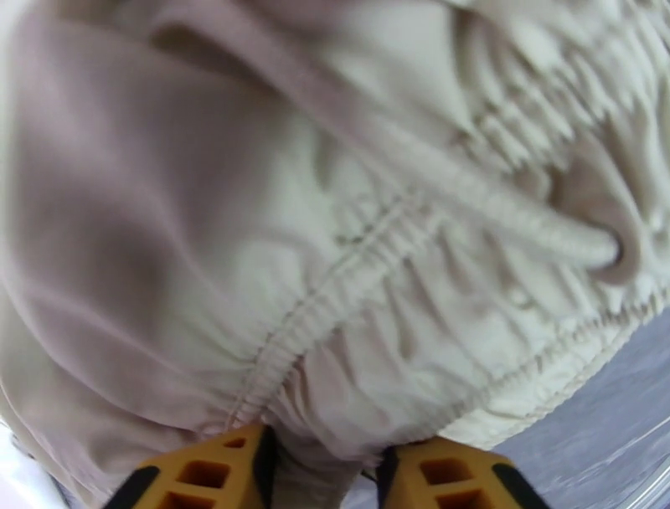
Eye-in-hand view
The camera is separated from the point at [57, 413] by 0.098 m.
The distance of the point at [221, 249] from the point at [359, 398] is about 0.041 m.
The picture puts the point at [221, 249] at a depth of 0.068 m.
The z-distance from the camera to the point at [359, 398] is 0.068 m.
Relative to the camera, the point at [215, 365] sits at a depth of 0.077 m.
